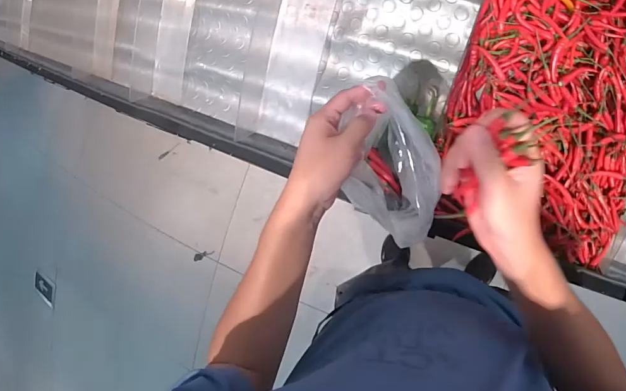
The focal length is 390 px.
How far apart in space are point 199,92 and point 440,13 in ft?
1.662

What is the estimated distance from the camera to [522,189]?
0.990ft

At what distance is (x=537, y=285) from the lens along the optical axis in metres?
0.322

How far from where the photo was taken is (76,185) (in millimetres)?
1996

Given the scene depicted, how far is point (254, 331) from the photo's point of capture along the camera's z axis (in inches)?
15.91

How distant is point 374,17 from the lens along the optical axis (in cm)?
57.6

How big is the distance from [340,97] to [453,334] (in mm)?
282

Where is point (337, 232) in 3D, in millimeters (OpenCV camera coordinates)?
(105, 160, 1702)

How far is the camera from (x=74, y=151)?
1972 millimetres

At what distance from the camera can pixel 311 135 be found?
1.341 feet

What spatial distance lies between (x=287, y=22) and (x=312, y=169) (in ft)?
1.174

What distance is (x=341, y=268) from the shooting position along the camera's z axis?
63.16 inches

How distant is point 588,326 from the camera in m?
0.316

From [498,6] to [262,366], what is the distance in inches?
21.77

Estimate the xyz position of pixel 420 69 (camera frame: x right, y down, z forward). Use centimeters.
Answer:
(16.5, -20.2, 58.1)

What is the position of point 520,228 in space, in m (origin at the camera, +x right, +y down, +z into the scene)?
(0.182, 0.030, 0.310)

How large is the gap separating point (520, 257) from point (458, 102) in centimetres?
28.7
